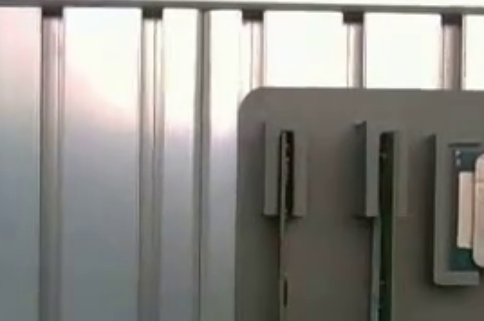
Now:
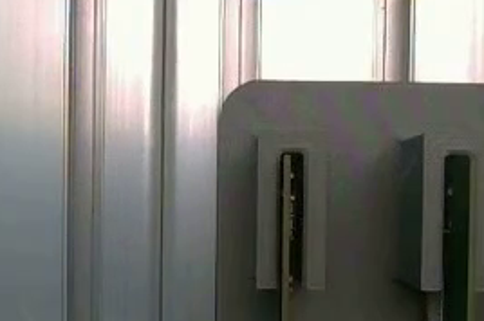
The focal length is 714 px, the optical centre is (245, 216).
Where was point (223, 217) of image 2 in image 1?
[242, 175]
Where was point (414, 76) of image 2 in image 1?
[366, 84]
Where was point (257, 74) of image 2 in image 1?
[263, 83]
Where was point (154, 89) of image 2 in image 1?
[196, 92]
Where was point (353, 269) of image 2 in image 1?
[325, 208]
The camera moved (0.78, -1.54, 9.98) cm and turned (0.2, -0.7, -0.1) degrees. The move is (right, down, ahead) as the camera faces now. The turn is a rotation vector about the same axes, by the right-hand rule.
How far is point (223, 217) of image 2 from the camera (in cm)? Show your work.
In image 1: (242, 175)
Lens distortion: small
Corrected for the turn = (242, 175) rotated by (-0.2, 0.7, 0.1) degrees = (251, 178)
Shift in y = 178 - 217 = -39 px
Pixels from centre = 178 - 216 = -38 px
Depth = (focal length × move down - pixels from centre × move ahead) / shift = (714 × (-1.54) - (-38) × 9.98) / (-39) = (-1099.56 - (-379.24)) / (-39) = -720.32 / (-39) = 18.5 cm
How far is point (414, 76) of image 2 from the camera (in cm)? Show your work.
In image 1: (366, 84)
Lens distortion: small
Corrected for the turn = (366, 84) rotated by (-0.2, 0.7, 0.1) degrees = (375, 87)
Shift in x = 375 - 414 = -39 px
Pixels from centre = 375 - 245 = 130 px
Depth = (focal length × move right - pixels from centre × move ahead) / shift = (714 × 0.78 - 130 × 9.98) / (-39) = (556.92 - 1297.4) / (-39) = -740.48 / (-39) = 19.0 cm
